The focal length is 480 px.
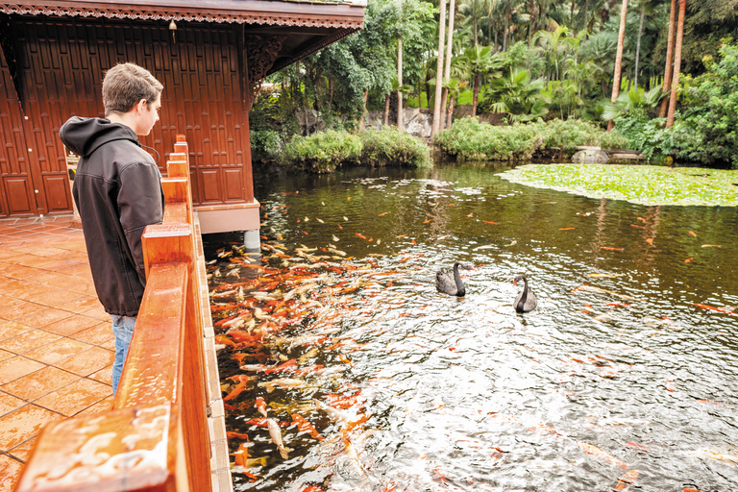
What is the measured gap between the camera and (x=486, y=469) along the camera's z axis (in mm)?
3850

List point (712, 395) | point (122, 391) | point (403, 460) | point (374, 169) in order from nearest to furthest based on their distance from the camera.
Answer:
point (122, 391)
point (403, 460)
point (712, 395)
point (374, 169)

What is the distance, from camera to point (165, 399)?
0.82 m

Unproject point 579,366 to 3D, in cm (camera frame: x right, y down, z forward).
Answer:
(235, 134, 533)

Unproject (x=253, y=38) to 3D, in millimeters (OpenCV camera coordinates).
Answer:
(-2088, -3734, 8633)

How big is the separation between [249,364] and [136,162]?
3.41m

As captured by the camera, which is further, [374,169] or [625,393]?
[374,169]

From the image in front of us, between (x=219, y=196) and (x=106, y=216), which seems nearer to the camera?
(x=106, y=216)

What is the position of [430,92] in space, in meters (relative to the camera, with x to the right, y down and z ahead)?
(5.32, -13.17, 41.12)

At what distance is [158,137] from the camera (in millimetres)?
8430

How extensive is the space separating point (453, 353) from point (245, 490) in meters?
2.82

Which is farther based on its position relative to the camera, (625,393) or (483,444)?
(625,393)

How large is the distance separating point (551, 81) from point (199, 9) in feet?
124

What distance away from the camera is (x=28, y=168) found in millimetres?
8383

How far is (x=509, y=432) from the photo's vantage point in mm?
4273

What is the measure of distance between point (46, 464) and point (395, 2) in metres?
24.7

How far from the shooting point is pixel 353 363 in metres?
5.33

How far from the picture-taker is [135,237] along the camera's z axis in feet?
7.78

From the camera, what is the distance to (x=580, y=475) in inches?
150

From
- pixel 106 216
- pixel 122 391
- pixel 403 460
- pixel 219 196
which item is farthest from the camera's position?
pixel 219 196

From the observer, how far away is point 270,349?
18.4ft

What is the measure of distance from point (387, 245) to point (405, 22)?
57.0 ft

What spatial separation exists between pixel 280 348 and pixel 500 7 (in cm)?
4465
